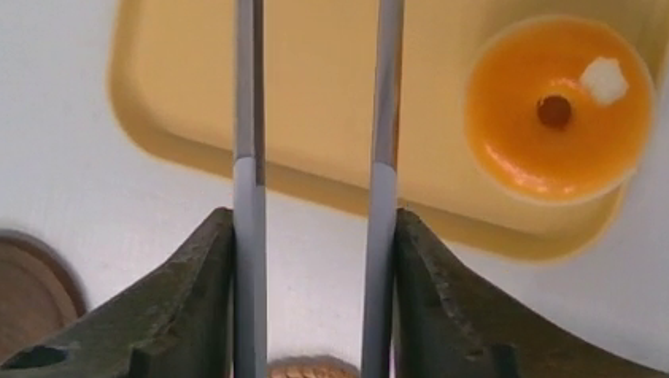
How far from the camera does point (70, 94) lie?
315mm

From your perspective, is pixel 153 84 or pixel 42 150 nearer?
pixel 153 84

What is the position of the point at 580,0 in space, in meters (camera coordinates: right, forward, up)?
(0.095, 0.261, 0.073)

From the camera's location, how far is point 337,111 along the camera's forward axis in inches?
11.43

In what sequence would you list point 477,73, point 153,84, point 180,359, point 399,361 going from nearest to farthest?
point 180,359, point 399,361, point 477,73, point 153,84

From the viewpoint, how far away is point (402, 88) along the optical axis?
0.927 ft

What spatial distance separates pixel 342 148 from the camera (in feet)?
0.964

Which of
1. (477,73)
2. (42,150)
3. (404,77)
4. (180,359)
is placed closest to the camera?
(180,359)

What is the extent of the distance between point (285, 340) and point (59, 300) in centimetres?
11.3

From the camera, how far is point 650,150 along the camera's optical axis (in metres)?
0.271

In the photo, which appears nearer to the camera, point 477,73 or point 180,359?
point 180,359

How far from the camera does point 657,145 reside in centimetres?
27.0

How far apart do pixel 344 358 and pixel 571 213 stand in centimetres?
12.0

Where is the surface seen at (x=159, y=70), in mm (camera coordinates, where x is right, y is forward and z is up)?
(-78, 301, 53)

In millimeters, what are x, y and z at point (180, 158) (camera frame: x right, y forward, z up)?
(-68, 301, 14)

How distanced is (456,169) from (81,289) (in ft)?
0.629

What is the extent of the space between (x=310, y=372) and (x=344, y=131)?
0.113m

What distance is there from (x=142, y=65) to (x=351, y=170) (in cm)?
10.5

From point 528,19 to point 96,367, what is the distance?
218 mm

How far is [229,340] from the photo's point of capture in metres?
0.127

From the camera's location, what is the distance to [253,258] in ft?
0.434

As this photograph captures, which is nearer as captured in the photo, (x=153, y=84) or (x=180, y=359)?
(x=180, y=359)

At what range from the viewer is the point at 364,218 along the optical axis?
0.292 metres
